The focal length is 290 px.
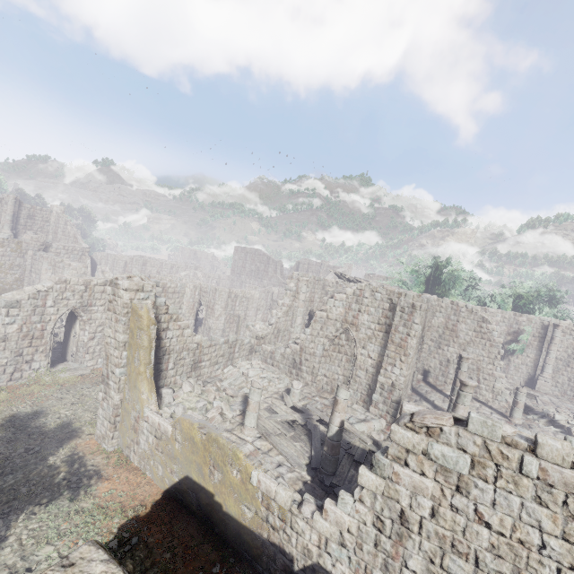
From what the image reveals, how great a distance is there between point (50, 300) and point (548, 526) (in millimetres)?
22776

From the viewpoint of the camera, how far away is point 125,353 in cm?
1203

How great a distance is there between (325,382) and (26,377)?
1786cm

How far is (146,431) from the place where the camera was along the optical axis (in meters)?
11.3

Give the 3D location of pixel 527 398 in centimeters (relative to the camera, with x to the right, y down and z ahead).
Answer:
(2016, 935, 2403)

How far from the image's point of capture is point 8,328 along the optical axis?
1592 centimetres

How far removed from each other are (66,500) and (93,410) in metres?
6.24

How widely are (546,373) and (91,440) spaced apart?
117 ft

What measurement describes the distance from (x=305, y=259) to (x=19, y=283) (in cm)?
4235

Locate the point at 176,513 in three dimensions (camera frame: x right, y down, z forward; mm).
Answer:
(-3724, 7613, 9648)

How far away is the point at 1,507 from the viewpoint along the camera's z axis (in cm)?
905

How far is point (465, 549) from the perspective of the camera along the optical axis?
5648mm

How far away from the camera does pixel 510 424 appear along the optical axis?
17109 millimetres

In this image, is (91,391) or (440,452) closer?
(440,452)

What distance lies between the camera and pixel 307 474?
10.2 meters

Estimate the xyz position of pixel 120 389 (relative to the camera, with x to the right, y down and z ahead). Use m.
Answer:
(-7.01, 4.33, 12.09)

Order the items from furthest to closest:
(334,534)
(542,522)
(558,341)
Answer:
(558,341)
(334,534)
(542,522)

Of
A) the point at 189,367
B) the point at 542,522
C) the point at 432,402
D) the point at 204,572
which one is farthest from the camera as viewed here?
the point at 432,402

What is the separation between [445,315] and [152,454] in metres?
22.2

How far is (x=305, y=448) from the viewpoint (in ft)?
37.8

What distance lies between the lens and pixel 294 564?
7.53m

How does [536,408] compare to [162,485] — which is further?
[536,408]

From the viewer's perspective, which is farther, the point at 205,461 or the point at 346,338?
the point at 346,338
